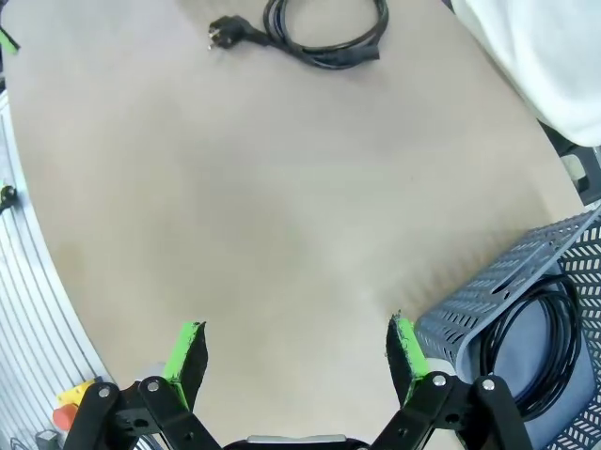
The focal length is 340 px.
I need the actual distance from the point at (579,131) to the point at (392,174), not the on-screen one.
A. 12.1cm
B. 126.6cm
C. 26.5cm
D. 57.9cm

C. 26.5cm

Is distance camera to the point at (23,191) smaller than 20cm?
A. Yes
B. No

B. No

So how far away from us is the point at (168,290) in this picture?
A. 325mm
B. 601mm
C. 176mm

A. 325mm

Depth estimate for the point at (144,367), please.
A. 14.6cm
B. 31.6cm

B. 31.6cm

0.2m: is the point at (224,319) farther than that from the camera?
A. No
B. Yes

B. Yes

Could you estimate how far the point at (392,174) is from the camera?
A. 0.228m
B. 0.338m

B. 0.338m

